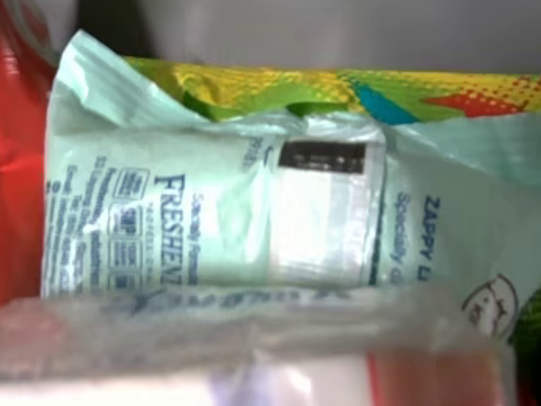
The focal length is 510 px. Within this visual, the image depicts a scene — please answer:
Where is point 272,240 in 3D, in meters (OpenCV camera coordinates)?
(0.000, 0.005, 0.073)

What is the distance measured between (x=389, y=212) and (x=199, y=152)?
2.9 cm

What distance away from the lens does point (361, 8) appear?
9.7 cm

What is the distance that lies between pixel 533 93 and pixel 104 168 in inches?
2.87

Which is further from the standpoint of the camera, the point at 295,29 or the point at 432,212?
the point at 295,29

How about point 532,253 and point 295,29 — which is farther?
point 295,29

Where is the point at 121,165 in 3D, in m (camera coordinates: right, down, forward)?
(-0.023, -0.006, 0.078)

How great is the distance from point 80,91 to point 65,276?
0.099 feet

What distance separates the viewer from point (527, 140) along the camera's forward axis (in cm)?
7.9

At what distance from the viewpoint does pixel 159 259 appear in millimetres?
75

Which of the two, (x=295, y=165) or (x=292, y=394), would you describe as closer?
(x=292, y=394)

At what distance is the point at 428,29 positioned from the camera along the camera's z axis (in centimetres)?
9.4

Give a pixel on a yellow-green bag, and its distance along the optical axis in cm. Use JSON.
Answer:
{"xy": [491, 96], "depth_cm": 8.7}

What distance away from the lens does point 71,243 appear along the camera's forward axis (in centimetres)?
7.7

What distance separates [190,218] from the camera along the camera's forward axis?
0.244 feet

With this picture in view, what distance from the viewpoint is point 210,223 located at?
0.074 metres

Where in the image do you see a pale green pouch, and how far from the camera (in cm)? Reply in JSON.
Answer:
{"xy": [253, 204], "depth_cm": 7.3}

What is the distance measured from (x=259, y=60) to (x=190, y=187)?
0.133 ft

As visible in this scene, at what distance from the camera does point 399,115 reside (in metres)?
0.086
